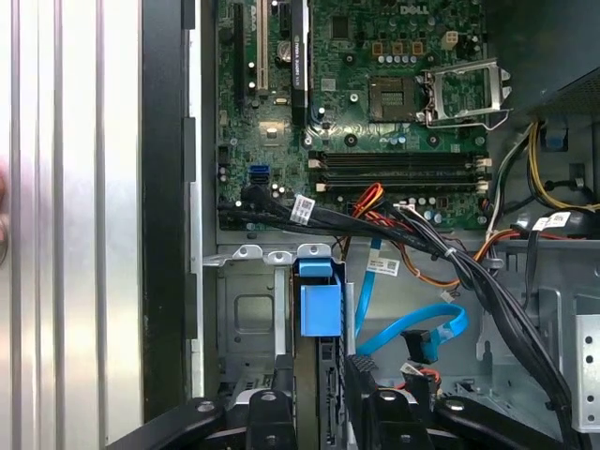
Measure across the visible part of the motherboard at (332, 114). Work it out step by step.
Physical span ~ 22.5 cm
Edges: (217, 114), (472, 114)
Span in the image = 472 - 217 = 255 px
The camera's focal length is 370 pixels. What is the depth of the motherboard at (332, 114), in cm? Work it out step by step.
Distance from the camera = focal length * physical span / span in the image = 370 * 22.5 / 255 = 32.6 cm
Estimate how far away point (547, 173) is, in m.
0.352
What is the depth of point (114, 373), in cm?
35.1
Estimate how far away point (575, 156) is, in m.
0.353
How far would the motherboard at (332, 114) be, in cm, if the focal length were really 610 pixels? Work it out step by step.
Distance from the camera = focal length * physical span / span in the image = 610 * 22.5 / 255 = 53.8 cm
